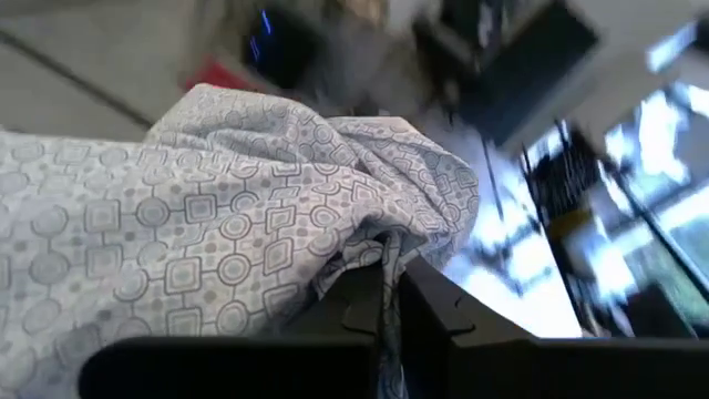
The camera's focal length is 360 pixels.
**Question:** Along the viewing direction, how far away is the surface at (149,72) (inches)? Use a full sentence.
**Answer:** In camera coordinates, the surface at (149,72) has a depth of 81.1 in.

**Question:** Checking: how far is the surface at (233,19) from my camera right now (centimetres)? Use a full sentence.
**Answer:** Looking through the camera, the surface at (233,19) is about 298.4 cm away.

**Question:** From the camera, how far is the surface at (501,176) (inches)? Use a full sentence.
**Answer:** Seen from the camera, the surface at (501,176) lies at a depth of 159.5 in.

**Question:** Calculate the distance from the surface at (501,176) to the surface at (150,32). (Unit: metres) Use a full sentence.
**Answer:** In the real scene, the surface at (501,176) and the surface at (150,32) are separated by 3.568 m, point to point.

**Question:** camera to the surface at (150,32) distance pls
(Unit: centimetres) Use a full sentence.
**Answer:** The surface at (150,32) lies at roughly 230.6 cm from the camera.

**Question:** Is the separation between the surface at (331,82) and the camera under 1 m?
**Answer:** No.

